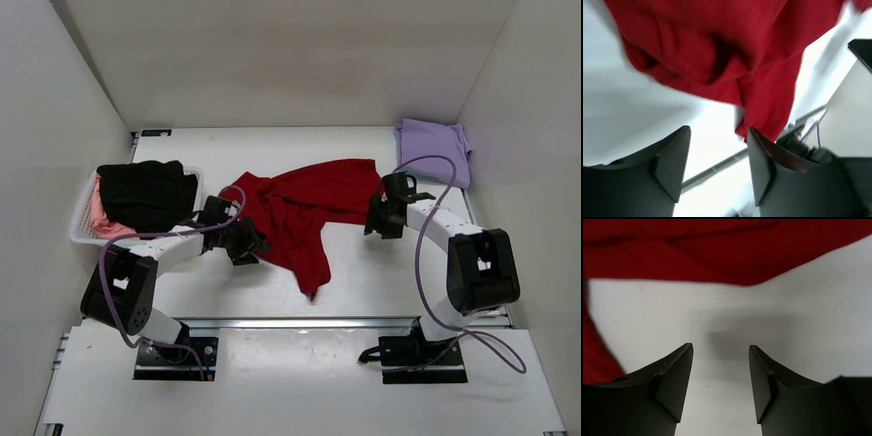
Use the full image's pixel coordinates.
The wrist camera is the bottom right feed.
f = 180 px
[request] From the camera, how far is the red t-shirt at (718, 251)? Round it. Answer in a sentence.
[reply] The red t-shirt at (718, 251) lies at roughly 5 in from the camera.
[request] Can you measure the red t-shirt at (718, 251) to the surface at (788, 329)? Round it. Answer in a sentence.
[reply] The red t-shirt at (718, 251) and the surface at (788, 329) sit about 4 in from each other.
[request] Depth of the surface at (684, 372) from the viewer? Round it. Tell me briefly.
[reply] The surface at (684, 372) is at a depth of 5 in.
[request] Could you estimate how far the surface at (788, 329) is from the camera? Round it. Answer in a sentence.
[reply] Measured from the camera, the surface at (788, 329) is 6 in away.
[request] camera to the surface at (704, 390) distance pls
Round it. Answer in a sentence.
[reply] Judging by eye, the surface at (704, 390) is 8 in from the camera.
[request] Roughly how far is the surface at (704, 390) from the surface at (684, 372) in the actual scene? Round it. Answer in a sentence.
[reply] The surface at (684, 372) lies at a distance from the surface at (704, 390) of about 4 in.
[request] How far would I have to move to get from the surface at (815, 266) to the surface at (643, 298) in a straight line? Round it. Reply in plain English.
[reply] Straight-line distance, the surface at (815, 266) to the surface at (643, 298): 6 in.
